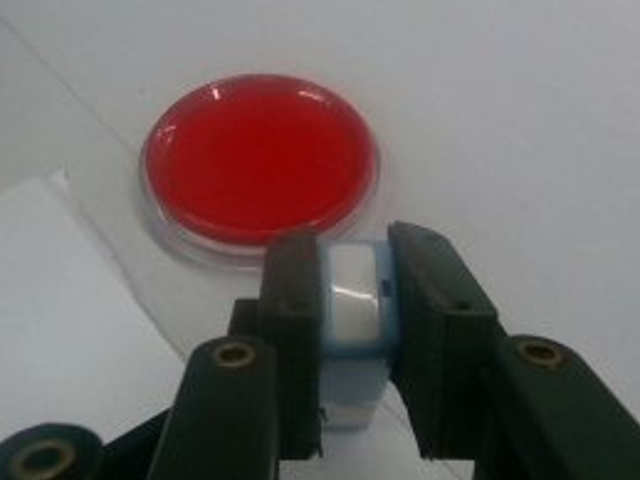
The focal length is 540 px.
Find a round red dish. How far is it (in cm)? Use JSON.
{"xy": [258, 149], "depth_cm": 18.2}
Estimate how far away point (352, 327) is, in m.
0.088
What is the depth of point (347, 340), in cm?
8.7
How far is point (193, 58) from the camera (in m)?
0.232
